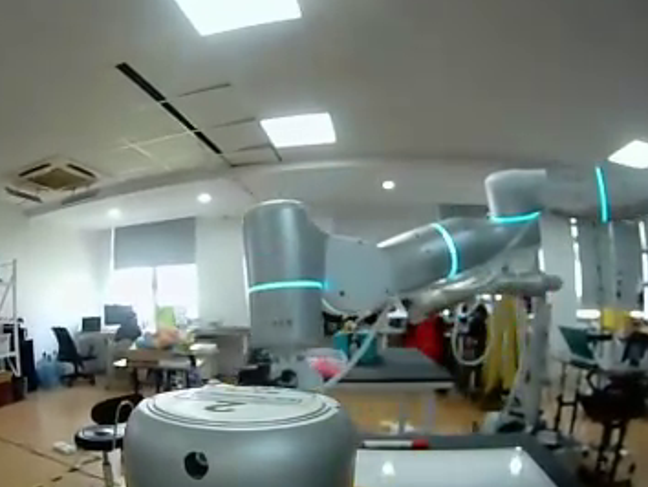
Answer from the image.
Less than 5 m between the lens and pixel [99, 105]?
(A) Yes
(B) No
(A) Yes
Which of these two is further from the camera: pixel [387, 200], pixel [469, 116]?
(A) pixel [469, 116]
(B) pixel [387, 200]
(B) pixel [387, 200]
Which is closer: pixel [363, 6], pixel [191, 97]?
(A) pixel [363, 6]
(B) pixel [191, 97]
(A) pixel [363, 6]
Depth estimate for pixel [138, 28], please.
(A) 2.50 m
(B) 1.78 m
(B) 1.78 m
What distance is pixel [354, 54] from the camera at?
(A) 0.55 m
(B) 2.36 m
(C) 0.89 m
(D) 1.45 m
(B) 2.36 m
